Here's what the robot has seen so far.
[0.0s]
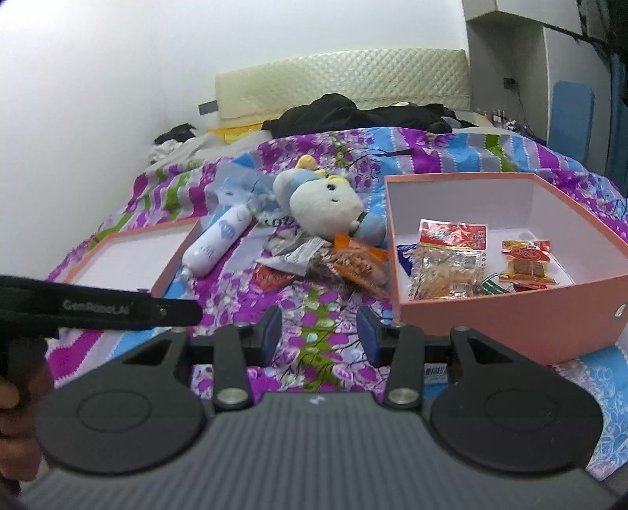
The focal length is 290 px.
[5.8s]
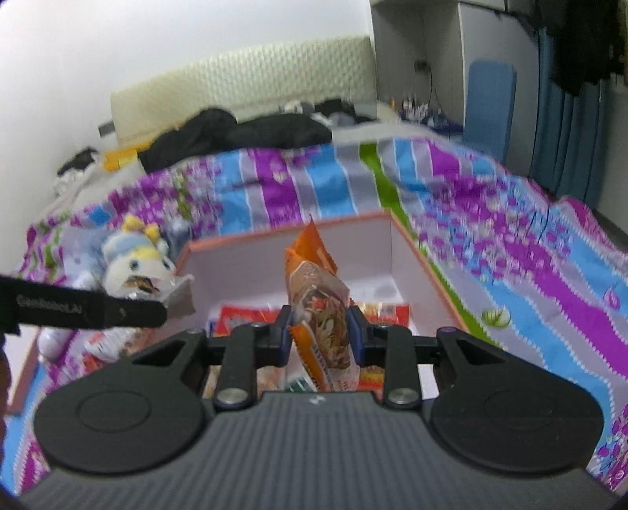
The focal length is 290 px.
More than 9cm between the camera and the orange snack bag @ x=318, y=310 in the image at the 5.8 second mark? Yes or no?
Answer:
Yes
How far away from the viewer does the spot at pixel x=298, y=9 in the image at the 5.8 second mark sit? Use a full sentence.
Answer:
The camera is separated from the spot at pixel x=298, y=9 in the image at the 5.8 second mark by 145.6cm.
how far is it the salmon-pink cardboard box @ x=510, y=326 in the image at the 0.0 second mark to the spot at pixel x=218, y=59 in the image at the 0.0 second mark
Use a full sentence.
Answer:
The Euclidean distance from the salmon-pink cardboard box @ x=510, y=326 in the image at the 0.0 second mark to the spot at pixel x=218, y=59 in the image at the 0.0 second mark measures 236.2cm.
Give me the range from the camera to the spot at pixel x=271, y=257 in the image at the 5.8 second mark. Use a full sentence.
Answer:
The camera is separated from the spot at pixel x=271, y=257 in the image at the 5.8 second mark by 43.1cm.
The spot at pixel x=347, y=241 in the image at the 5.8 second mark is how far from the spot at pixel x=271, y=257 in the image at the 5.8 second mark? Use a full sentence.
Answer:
The 3D distance between the spot at pixel x=271, y=257 in the image at the 5.8 second mark and the spot at pixel x=347, y=241 in the image at the 5.8 second mark comes to 11.6cm.
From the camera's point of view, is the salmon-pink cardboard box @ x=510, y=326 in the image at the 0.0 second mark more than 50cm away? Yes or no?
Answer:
No
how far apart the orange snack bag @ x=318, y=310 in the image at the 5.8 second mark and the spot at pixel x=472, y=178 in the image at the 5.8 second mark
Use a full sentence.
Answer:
The 3D distance between the orange snack bag @ x=318, y=310 in the image at the 5.8 second mark and the spot at pixel x=472, y=178 in the image at the 5.8 second mark comes to 61.8cm.
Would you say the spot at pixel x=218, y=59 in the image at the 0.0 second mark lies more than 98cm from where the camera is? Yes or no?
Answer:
Yes
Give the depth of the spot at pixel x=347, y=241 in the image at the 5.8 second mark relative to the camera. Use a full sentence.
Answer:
The range from the camera to the spot at pixel x=347, y=241 in the image at the 5.8 second mark is 42.9cm.
